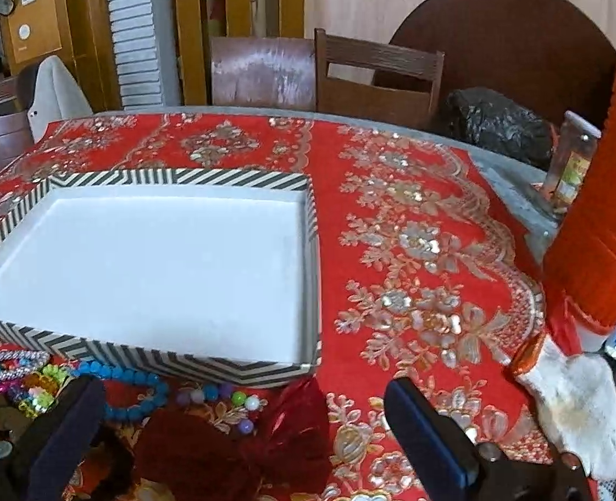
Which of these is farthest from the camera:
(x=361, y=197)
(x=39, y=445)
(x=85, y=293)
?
(x=361, y=197)

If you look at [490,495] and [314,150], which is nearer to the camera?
[490,495]

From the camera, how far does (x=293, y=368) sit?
0.182 meters

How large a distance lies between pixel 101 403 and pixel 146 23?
1.263 meters

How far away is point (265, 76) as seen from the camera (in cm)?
96.2

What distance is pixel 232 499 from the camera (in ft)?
0.437

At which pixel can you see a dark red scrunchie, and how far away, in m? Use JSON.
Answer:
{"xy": [192, 461], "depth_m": 0.138}

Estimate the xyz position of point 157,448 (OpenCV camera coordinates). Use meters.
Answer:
(-0.072, 0.099, 0.135)

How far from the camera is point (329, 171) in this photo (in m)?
0.445

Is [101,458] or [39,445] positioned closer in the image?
[39,445]

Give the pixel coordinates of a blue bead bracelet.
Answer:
[131, 390]

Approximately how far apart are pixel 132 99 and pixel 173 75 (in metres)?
0.187

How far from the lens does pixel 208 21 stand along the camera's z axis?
3.174 feet

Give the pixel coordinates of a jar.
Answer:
[574, 169]

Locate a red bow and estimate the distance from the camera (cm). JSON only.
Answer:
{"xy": [296, 427], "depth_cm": 16.4}

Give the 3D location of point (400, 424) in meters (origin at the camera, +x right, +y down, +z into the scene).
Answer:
(0.031, 0.053, 0.094)

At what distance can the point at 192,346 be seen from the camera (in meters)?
0.218

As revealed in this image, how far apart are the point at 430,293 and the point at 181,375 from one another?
0.717 ft

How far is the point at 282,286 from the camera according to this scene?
0.895 feet

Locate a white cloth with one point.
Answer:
(582,411)

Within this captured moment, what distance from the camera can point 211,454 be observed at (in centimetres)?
14.2

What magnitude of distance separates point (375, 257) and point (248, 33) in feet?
3.214

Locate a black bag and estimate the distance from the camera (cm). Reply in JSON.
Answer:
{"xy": [500, 125], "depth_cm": 71.2}
